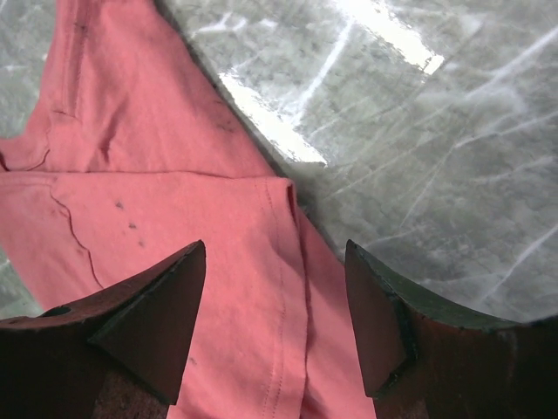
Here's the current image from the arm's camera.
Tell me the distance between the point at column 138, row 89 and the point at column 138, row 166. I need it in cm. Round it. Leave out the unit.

4

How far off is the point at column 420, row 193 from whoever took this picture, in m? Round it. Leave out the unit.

0.14

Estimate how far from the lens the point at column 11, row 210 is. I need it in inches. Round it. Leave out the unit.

11

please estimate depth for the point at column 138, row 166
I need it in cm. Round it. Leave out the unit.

20

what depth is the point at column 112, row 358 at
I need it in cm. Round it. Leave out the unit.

7

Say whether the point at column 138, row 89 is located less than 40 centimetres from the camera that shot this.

yes

